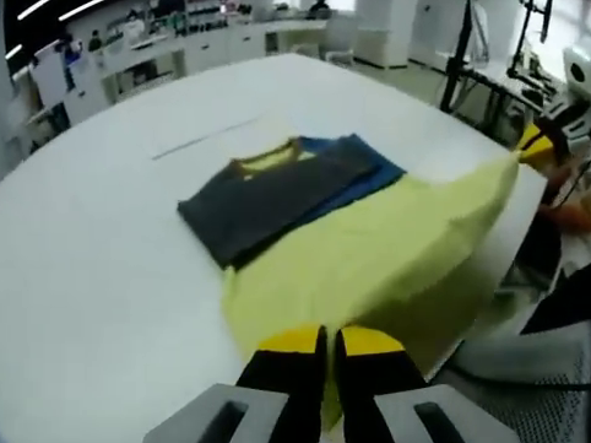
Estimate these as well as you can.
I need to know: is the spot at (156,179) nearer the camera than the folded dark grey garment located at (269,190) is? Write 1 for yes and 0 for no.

0

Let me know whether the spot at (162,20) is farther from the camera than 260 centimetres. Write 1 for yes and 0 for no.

1

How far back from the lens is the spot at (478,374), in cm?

17.0 centimetres

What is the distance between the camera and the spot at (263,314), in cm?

25.4 centimetres

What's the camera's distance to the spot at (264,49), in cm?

214.7 centimetres

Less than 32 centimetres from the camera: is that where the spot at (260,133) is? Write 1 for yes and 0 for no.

0

